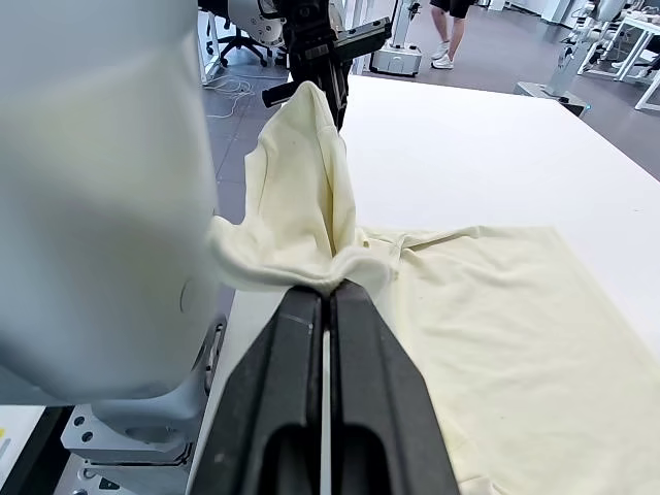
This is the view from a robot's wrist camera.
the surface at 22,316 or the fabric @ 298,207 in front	the surface at 22,316
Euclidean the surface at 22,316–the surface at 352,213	11.8cm
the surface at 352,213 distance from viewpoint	13.9cm
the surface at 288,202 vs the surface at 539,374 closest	the surface at 288,202
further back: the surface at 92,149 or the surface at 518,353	the surface at 518,353
